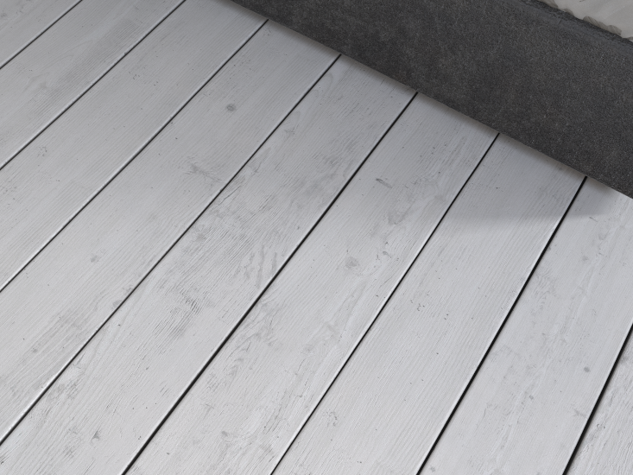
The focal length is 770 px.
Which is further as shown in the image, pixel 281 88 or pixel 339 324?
pixel 281 88

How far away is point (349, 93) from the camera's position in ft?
4.79

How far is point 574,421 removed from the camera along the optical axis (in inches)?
45.6

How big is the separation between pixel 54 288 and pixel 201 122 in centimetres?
41

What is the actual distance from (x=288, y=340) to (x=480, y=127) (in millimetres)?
560

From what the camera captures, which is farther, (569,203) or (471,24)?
(569,203)

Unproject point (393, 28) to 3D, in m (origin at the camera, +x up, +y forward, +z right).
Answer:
(0.37, 1.34, 0.13)

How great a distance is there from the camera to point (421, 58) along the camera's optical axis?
4.44 feet

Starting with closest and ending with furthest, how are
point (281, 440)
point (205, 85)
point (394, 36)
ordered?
1. point (281, 440)
2. point (394, 36)
3. point (205, 85)

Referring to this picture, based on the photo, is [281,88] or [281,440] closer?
[281,440]

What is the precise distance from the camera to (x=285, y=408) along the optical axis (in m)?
1.14

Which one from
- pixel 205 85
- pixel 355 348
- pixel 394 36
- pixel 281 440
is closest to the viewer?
pixel 281 440

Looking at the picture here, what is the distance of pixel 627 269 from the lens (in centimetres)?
129

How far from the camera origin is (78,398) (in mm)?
1130

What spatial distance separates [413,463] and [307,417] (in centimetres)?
16

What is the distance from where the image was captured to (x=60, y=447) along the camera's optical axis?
3.59ft

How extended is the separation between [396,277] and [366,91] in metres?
0.40

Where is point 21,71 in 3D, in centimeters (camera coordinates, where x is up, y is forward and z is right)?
(32, 145, -57)

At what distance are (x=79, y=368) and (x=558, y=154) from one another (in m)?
0.87

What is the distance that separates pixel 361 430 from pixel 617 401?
1.28 feet

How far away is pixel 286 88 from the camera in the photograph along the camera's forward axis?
4.78ft

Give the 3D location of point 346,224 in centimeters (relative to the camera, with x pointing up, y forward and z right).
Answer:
(2, 131, 5)

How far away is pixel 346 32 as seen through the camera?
4.62 feet
